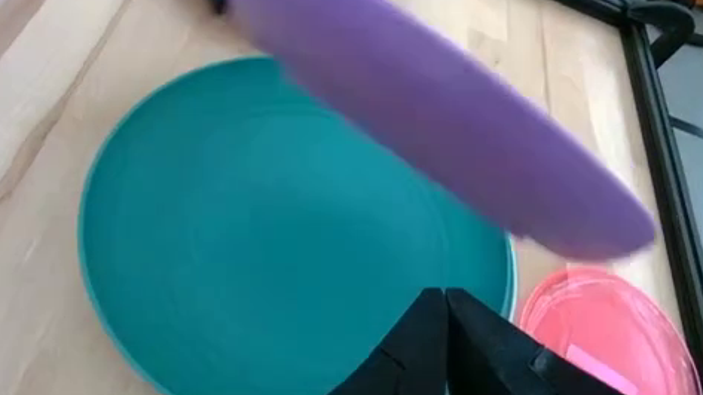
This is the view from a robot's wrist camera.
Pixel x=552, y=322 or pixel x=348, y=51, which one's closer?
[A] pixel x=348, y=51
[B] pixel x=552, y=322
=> A
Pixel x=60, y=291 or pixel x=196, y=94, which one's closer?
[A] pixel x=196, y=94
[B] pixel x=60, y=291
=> B
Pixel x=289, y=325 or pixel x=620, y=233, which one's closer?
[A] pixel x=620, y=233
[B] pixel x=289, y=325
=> A
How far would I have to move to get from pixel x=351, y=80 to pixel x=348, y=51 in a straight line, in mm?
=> 7 mm
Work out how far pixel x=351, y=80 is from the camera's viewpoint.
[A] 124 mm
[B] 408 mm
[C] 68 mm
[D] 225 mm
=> A
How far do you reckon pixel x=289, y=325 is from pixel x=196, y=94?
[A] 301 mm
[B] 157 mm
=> B
